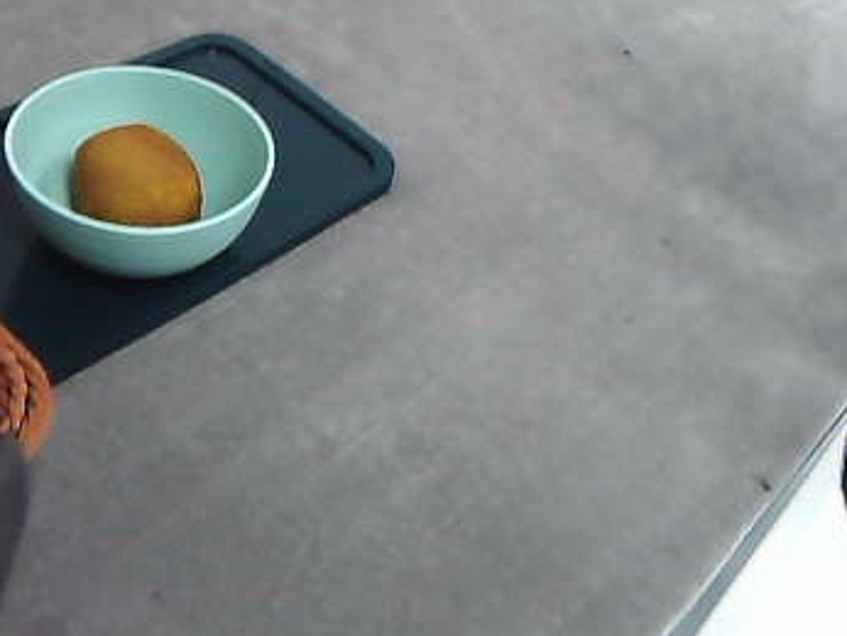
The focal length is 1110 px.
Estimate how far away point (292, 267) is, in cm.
56.4
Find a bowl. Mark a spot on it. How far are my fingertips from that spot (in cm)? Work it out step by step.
Where the fingertips would meet: at (448, 459), depth ≈ 12.3 cm
Bowl: at (216, 128), depth ≈ 56.2 cm
Ahead = object depth - fingertip depth = 56.2 - 12.3 = 43.9 cm
Right of the fingertips ≈ -11.4 cm
Down from the fingertips ≈ -6.2 cm
Total distance = √(ahead² + right² + down²) = √(43.9² + (-11.4)² + (-6.2)²) = 45.8 cm
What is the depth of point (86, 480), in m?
0.447
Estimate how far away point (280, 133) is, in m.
0.637
